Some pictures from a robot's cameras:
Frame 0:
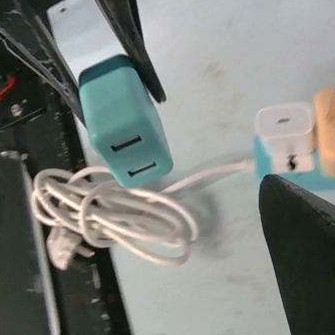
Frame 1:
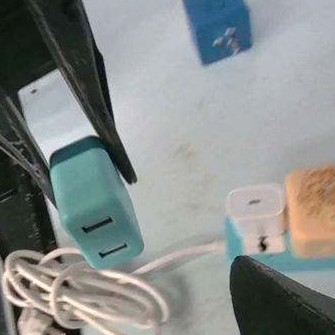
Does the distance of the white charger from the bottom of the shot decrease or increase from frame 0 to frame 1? Decrease
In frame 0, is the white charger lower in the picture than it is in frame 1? No
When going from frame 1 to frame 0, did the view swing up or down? Down
